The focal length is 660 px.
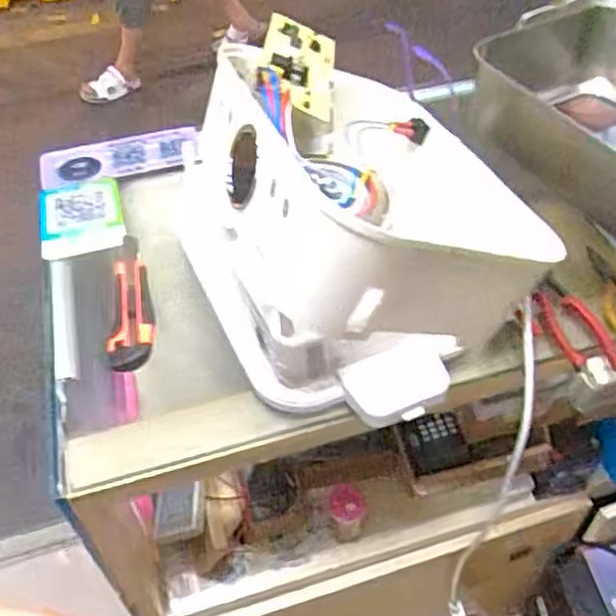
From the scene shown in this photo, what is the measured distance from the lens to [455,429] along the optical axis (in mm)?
783

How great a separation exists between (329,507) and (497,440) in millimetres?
236

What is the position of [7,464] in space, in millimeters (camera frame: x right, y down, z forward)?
(-773, 403, 1692)

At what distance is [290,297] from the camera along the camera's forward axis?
1.659ft

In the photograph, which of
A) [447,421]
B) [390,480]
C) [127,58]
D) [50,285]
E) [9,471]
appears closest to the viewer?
[50,285]

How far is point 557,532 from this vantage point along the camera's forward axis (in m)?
0.93

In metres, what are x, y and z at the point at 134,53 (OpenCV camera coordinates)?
(-0.696, -1.023, 2.640)

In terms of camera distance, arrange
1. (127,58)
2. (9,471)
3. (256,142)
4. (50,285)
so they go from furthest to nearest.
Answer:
(127,58)
(9,471)
(50,285)
(256,142)

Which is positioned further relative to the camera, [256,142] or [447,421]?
[447,421]

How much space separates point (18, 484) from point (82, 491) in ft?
4.40

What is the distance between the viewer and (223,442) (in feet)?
1.80

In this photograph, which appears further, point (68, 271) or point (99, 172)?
point (99, 172)

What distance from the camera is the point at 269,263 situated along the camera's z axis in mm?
512

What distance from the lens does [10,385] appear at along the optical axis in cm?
182.3

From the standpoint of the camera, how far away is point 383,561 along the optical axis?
2.819 ft

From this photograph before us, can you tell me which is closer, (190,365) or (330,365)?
(330,365)

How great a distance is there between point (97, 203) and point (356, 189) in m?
0.34

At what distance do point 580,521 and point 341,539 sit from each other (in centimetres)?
34.9

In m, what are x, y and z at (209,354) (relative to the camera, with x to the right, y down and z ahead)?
(-0.124, 0.058, 0.828)

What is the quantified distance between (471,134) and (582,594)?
0.67 meters

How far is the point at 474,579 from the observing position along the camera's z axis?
39.10 inches

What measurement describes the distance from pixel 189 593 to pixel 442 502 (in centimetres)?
34.9

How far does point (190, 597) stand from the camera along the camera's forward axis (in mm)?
810
